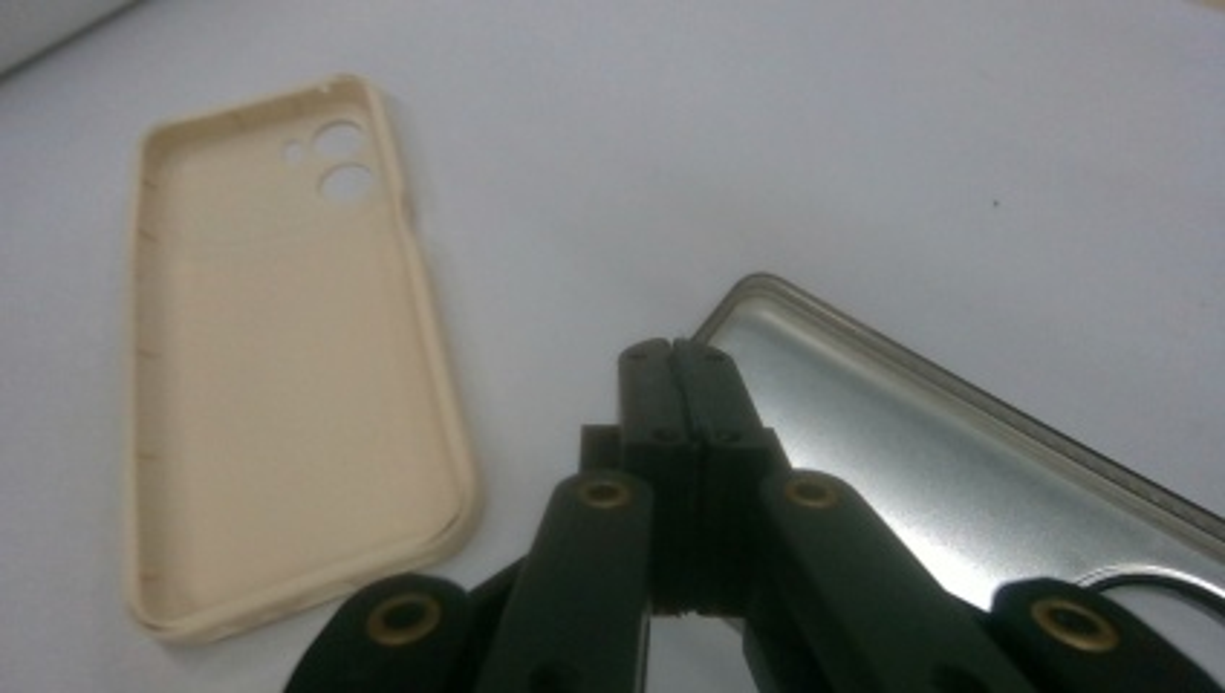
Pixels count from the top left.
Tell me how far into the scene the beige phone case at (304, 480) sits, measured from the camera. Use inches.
Its depth is about 6.2 in.

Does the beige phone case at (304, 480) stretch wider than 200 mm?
No.

